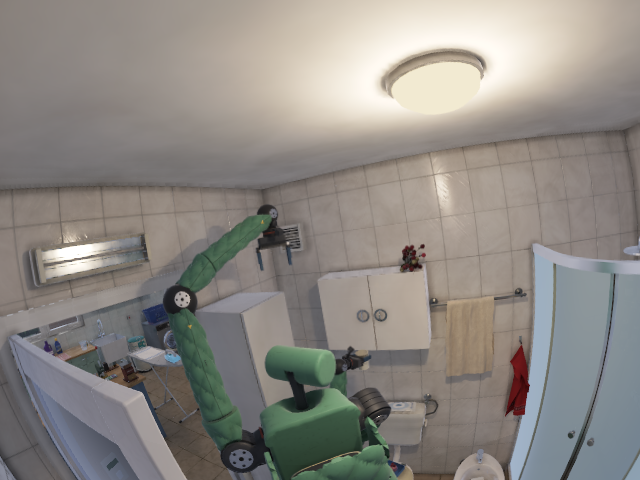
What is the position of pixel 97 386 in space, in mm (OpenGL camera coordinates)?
(-323, -212, -290)

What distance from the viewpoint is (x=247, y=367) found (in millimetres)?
1228

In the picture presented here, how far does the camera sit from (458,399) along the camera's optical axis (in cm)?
160.4

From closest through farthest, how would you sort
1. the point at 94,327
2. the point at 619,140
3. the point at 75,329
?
the point at 619,140
the point at 75,329
the point at 94,327

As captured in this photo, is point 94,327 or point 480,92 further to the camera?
point 94,327

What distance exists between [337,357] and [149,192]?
1602 millimetres

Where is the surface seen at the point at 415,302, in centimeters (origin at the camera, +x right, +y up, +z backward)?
(51.9, -34.0, -147.7)

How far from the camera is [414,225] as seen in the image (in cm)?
162.6

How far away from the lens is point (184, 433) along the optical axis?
2.65 m

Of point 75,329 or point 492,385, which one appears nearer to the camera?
point 492,385

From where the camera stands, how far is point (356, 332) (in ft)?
5.37

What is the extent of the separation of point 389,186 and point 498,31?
50.94 inches

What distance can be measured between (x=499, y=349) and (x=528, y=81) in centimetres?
154.6

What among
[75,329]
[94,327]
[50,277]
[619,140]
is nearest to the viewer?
[50,277]

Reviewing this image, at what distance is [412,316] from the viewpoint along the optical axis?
1492 millimetres

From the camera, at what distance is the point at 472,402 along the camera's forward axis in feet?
5.13

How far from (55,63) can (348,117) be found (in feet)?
2.56

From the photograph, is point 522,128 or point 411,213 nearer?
point 522,128

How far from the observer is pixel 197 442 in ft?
8.19

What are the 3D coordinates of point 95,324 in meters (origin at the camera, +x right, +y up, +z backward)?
(-4.084, -1.537, -3.948)

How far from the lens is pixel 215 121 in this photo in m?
0.68

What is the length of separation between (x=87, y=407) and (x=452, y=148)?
1.82 meters

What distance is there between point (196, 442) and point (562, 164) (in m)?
4.14
